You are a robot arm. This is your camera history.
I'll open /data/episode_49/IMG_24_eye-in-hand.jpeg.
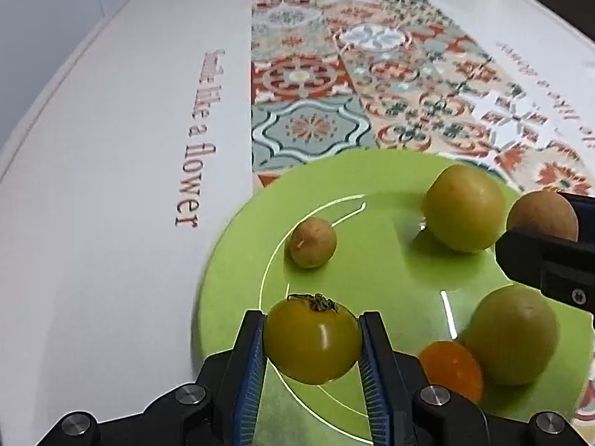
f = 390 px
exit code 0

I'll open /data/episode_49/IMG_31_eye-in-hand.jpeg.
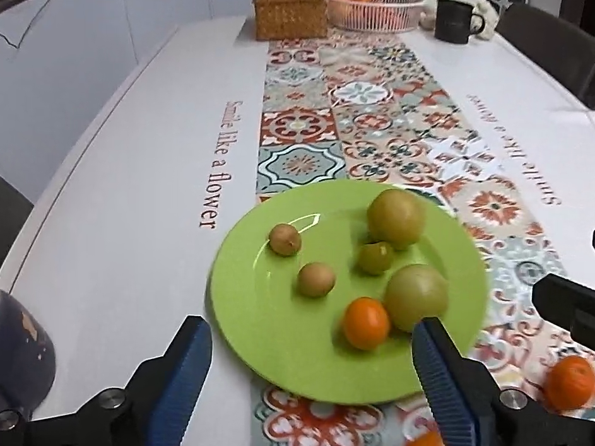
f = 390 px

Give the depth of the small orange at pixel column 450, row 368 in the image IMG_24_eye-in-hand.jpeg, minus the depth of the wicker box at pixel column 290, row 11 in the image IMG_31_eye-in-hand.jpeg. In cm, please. -58.3
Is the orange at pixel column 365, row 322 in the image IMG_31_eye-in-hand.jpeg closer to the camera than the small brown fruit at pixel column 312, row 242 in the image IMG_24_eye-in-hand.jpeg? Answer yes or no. No
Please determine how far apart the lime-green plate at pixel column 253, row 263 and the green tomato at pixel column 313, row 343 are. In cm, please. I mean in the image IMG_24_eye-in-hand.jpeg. 11.7
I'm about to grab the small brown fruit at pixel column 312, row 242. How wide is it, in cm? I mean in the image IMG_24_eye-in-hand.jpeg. 2.9
